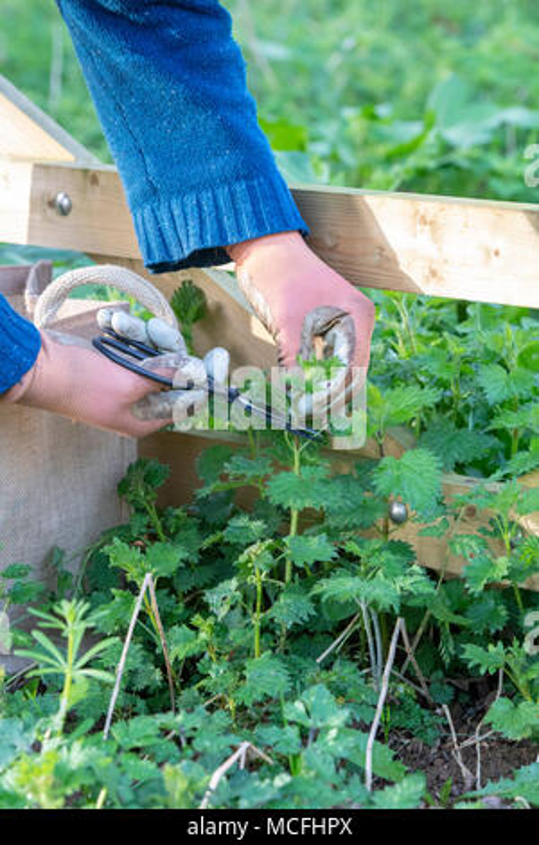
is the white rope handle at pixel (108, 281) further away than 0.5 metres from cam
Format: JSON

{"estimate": true}

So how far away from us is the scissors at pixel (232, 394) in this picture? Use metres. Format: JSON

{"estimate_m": 1.18}

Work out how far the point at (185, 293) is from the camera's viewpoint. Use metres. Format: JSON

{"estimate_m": 1.37}

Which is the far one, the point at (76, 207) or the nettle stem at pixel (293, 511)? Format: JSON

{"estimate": "point at (76, 207)"}

